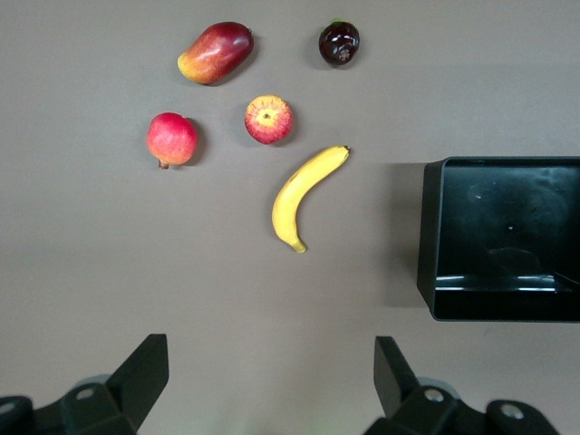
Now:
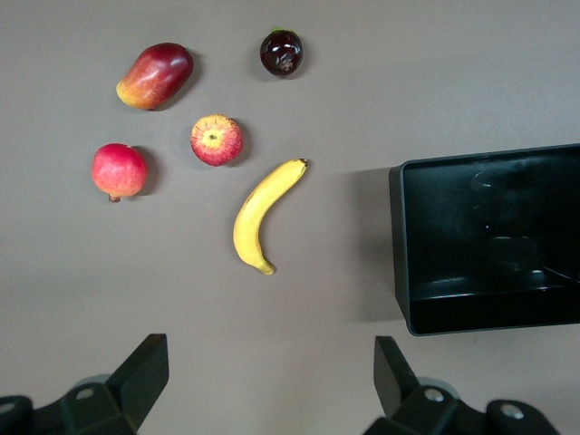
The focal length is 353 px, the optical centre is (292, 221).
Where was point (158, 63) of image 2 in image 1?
[222, 41]
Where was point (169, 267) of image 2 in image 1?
[206, 237]
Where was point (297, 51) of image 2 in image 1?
[355, 43]
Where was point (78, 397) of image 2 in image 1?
on the gripper
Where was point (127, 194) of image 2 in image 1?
[177, 162]
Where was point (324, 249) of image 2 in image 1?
[355, 234]
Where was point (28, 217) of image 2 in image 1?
[76, 175]
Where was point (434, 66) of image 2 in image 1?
[479, 71]
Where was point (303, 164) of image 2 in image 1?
[346, 151]
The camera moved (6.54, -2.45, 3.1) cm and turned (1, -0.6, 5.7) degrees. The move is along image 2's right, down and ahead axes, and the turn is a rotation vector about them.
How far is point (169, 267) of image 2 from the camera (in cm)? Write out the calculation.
Match in image 1: (206, 237)
Lens distortion: small
With the camera's turn undone = (206, 237) rotated by (-1, 0.6, -5.7) degrees = (212, 251)
Disparity in x = 212 - 169 = 43 px
Pixels from centre = 212 - 292 = -80 px
Depth = (focal length * move right - pixels from centre * move ahead) / disparity = (353 * 6.54 - (-80) * 3.1) / 43 = (2308.62 - (-248)) / 43 = 2556.62 / 43 = 59.5 cm
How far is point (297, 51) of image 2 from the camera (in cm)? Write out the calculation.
Match in image 1: (355, 43)
Lens distortion: small
With the camera's turn undone = (355, 43) rotated by (-1, 0.6, -5.7) degrees = (341, 45)
Disparity in x = 341 - 297 = 44 px
Pixels from centre = 341 - 292 = 49 px
Depth = (focal length * move right - pixels from centre * move ahead) / disparity = (353 * 6.54 - 49 * 3.1) / 44 = (2308.62 - 151.9) / 44 = 2156.72 / 44 = 49.0 cm
